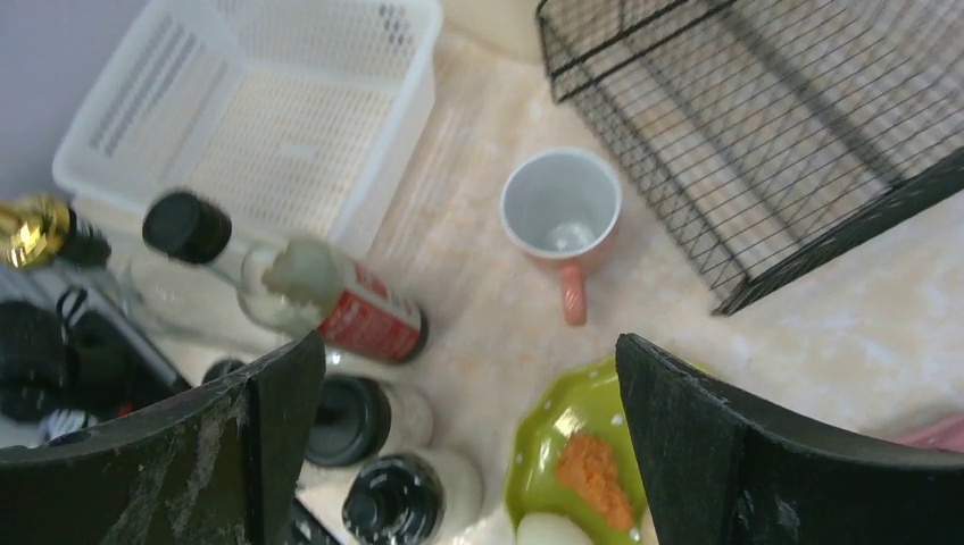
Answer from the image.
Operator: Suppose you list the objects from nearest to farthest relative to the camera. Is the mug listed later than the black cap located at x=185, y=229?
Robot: yes
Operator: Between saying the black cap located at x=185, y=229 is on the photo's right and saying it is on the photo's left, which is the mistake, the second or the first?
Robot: the first
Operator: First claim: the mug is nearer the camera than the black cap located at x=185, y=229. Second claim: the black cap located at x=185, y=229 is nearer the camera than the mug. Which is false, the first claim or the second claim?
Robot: the first claim
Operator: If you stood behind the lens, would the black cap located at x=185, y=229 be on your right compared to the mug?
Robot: no
